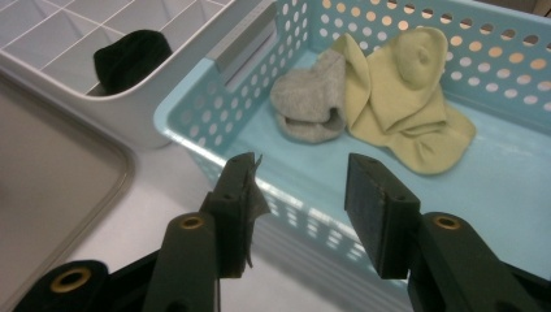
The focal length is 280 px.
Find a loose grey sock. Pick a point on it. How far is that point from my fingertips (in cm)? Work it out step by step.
Where the fingertips would meet: at (297, 172), depth ≈ 11.2 cm
Loose grey sock: at (309, 103), depth ≈ 25.5 cm
Forward = object depth − fingertip depth = 25.5 − 11.2 = 14.3 cm
Right of the fingertips ≈ 2.3 cm
Down from the fingertips ≈ -5.4 cm
Distance = √(forward² + right² + down²) = √(14.3² + 2.3² + (-5.4)²) = 15.5 cm
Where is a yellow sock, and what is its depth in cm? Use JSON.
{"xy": [402, 98], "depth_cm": 24.9}
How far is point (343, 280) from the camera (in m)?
0.199
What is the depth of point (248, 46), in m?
0.224
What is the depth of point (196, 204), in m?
0.235
